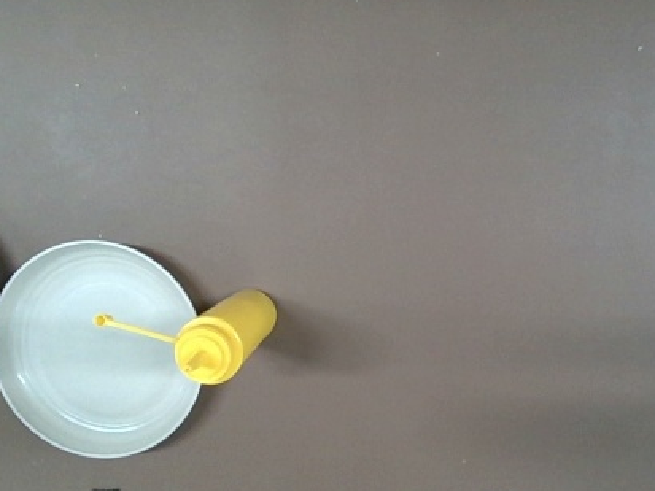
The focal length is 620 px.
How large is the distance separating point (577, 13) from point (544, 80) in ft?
0.192

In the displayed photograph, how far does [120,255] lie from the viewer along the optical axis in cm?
55.2

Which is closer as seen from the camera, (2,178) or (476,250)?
(476,250)

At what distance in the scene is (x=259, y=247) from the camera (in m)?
0.549

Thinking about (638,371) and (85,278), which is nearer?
(638,371)

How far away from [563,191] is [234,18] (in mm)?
315

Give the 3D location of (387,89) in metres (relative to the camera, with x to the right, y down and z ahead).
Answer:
(0.051, -0.131, 0.527)

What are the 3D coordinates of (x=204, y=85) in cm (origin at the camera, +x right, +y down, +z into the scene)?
(-10.6, -13.8, 54.4)

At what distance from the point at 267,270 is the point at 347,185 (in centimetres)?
10.3

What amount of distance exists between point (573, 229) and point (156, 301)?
370 mm

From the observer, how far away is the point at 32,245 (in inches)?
22.59

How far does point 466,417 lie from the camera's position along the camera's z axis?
540mm

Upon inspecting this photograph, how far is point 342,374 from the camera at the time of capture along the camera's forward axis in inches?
21.62

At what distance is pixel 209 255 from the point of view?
0.555m

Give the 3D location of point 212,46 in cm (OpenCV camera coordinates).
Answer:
(-9.8, -16.9, 54.0)

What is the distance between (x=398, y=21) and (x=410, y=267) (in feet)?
0.678

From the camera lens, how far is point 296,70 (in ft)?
1.751

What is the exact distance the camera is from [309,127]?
536mm

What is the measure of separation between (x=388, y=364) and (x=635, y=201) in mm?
252

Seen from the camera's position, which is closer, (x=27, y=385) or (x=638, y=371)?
(x=638, y=371)

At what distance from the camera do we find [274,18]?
533mm
